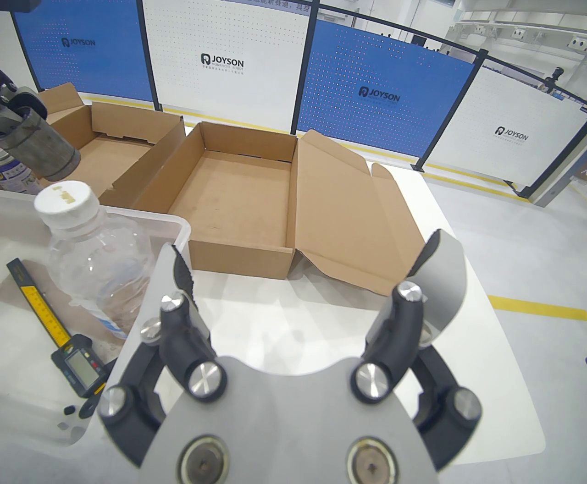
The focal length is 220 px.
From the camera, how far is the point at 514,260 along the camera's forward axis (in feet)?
5.278

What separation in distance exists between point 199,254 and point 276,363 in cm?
16.0

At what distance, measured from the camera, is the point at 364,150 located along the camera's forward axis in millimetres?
2426

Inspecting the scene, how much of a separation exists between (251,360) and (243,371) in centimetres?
21.4

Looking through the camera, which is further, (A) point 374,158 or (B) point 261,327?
(A) point 374,158

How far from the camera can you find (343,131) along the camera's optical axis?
2319 mm

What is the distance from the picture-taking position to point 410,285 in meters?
0.078

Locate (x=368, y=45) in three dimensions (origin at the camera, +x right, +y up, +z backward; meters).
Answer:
(0.631, 1.578, -1.764)

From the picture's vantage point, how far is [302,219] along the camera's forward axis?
31.1 centimetres

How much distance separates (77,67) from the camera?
2032 mm

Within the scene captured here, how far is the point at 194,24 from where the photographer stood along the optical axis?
1.765 meters

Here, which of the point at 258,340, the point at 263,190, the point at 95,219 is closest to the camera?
the point at 95,219

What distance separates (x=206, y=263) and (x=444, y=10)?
3.503m

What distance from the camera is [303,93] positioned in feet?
6.858

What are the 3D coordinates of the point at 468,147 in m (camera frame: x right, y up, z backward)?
(1.875, 0.914, -2.264)

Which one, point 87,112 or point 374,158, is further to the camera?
point 374,158

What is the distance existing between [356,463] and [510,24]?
3.811 meters

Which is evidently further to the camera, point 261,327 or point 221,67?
point 221,67

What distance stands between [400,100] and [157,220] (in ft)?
8.155

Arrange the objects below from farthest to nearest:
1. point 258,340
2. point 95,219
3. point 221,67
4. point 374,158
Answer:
1. point 374,158
2. point 221,67
3. point 258,340
4. point 95,219

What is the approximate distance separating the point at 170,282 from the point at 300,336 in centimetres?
21.5

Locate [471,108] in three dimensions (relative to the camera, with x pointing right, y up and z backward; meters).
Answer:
(1.700, 1.193, -1.989)

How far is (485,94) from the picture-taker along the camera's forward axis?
188.2cm
